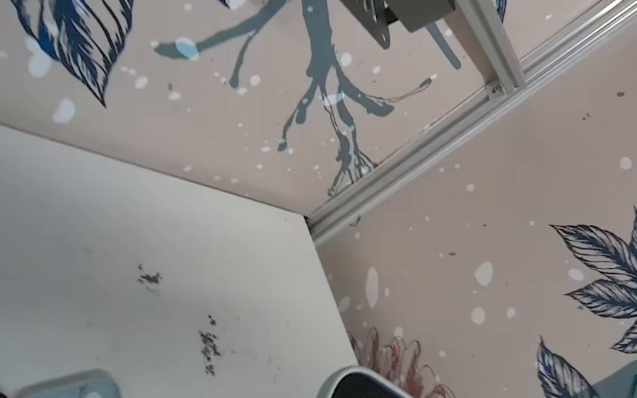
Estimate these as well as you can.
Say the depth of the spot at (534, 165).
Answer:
The camera sees the spot at (534, 165) at a depth of 692 mm.
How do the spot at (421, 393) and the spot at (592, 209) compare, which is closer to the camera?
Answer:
Out of the spot at (421, 393) and the spot at (592, 209), closest to the camera is the spot at (592, 209).
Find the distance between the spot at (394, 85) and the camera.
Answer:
The distance from the camera to the spot at (394, 85) is 681 mm.
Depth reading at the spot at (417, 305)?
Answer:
The spot at (417, 305) appears at a camera distance of 763 mm.
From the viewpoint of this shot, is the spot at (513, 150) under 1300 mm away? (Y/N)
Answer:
Y.
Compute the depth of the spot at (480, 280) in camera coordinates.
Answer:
The z-distance from the camera to the spot at (480, 280) is 705 mm.
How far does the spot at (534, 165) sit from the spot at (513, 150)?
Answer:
A straight line from the spot at (513, 150) to the spot at (534, 165) would be 41 mm long.
